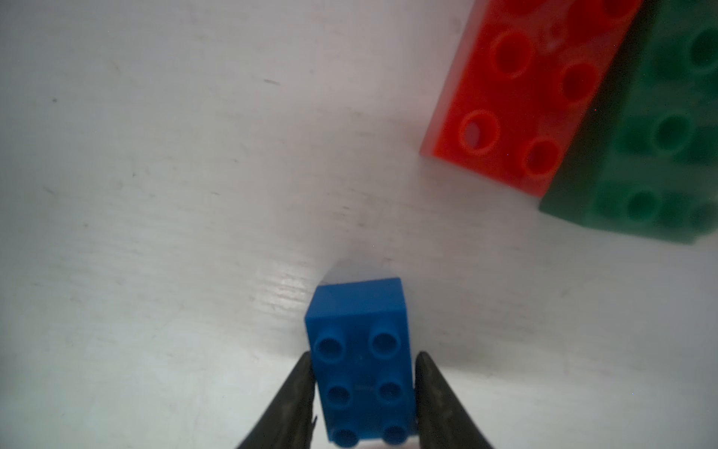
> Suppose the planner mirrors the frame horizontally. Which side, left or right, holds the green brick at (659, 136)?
Left.
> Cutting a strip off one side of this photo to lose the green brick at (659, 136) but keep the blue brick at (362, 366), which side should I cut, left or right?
Right.
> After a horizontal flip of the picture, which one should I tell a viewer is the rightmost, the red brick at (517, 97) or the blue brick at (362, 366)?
The blue brick.
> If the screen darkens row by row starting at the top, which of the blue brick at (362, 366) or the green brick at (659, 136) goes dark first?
The green brick.
